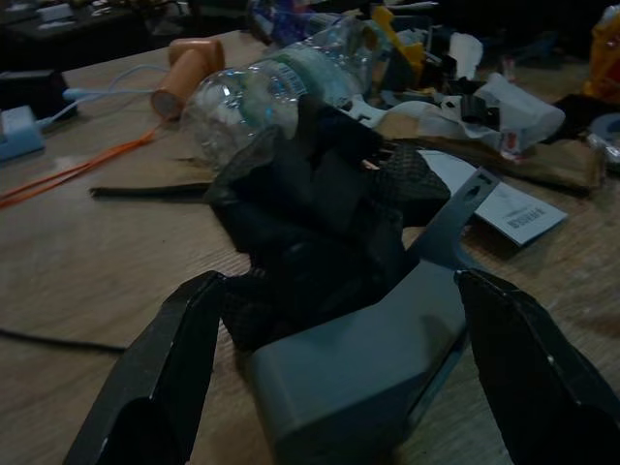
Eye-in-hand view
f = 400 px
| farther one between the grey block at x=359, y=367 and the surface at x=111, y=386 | the grey block at x=359, y=367 |
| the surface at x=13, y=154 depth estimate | 34.8 centimetres |
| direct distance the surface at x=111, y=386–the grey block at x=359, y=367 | 7.2 centimetres |
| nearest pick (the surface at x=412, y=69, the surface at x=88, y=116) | the surface at x=412, y=69 |
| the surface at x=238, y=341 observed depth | 16.0 centimetres |
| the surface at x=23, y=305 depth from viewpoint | 21.5 centimetres |
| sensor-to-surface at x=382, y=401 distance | 11.6 centimetres |
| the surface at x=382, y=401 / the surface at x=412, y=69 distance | 30.6 centimetres |
